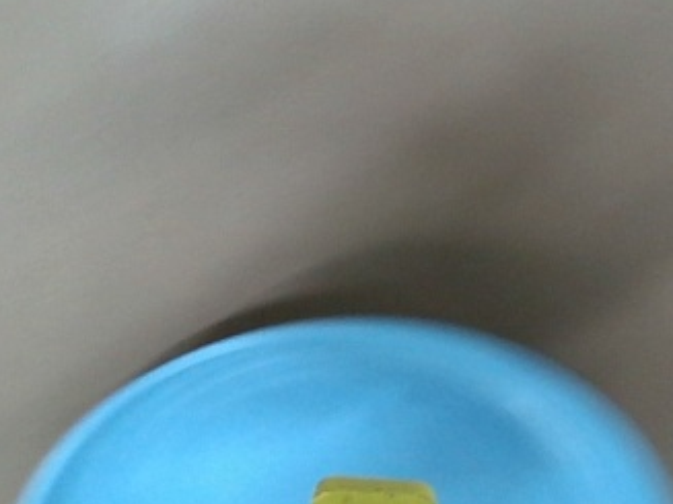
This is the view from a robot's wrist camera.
depth of the point at (299,311) -> Around 23.2 cm.
Estimate the distance from the camera to the blue plate at (122,480). -> 23.6 cm.
Taking depth into account, what's the distance between the point at (659,377) and the blue plate at (122,480)? -> roughly 16.2 cm
Quick one: depth of the point at (404,428)? -> It's roughly 23.2 cm from the lens.
